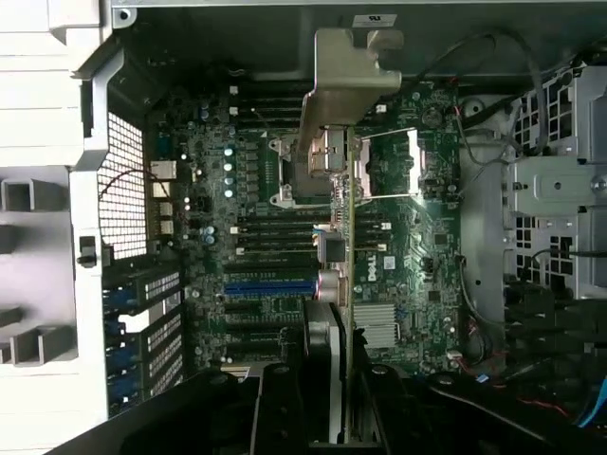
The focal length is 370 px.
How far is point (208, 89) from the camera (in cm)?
37.5
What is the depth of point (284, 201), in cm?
37.8
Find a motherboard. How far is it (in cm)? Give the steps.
Pixel: (245, 210)
Edges: (159, 229), (458, 227)
Size in pixels = √((458 − 159)² + (229 − 227)²) = 299 px
Actual size ≈ 30.1 cm
Distance = focal length × actual size ÷ size in pixels = 370 × 30.1 ÷ 299 = 37.2 cm
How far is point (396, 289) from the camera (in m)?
0.384
